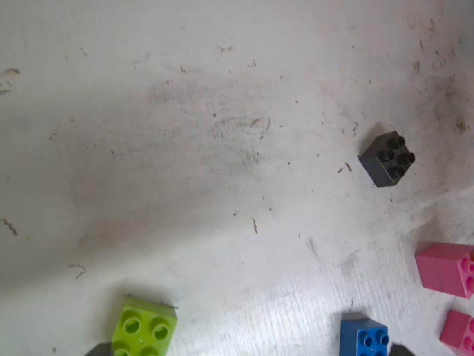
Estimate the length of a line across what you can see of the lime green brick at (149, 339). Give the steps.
Physical size ≈ 3.1 cm
Edge pixels: (115, 328), (169, 346)
Apparent size = √((169 − 115)² + (346 − 328)²) = 57 px
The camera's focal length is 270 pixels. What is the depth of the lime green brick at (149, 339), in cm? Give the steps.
Depth = focal length × physical size / apparent size = 270 × 3.1 / 57 = 14.7 cm
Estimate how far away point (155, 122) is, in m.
0.180
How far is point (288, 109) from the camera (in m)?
0.214
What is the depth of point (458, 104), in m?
0.284
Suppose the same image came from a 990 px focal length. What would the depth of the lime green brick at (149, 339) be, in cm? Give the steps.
Depth = focal length × physical size / apparent size = 990 × 3.1 / 57 = 53.8 cm
